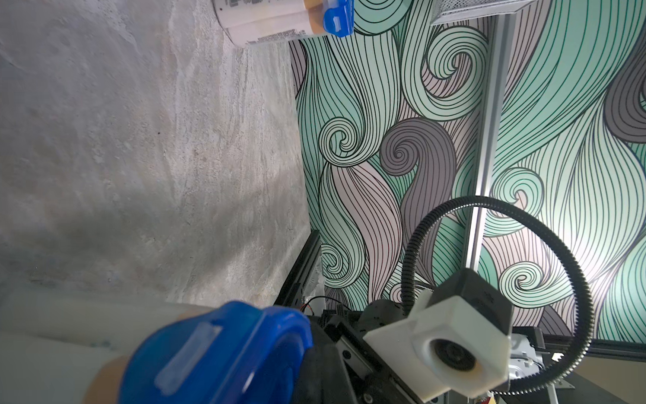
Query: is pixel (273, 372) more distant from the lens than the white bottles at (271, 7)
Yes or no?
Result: no
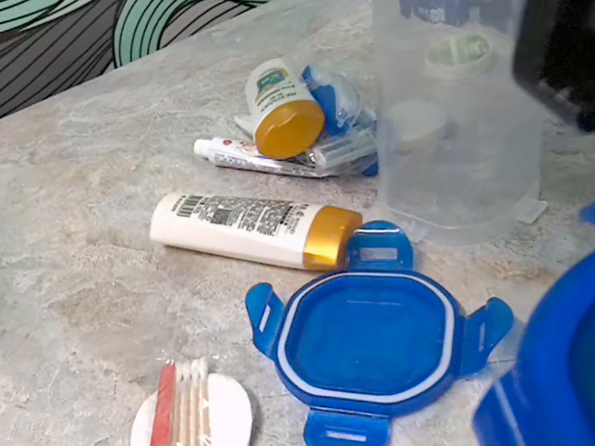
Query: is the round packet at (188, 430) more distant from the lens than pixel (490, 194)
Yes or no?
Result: no
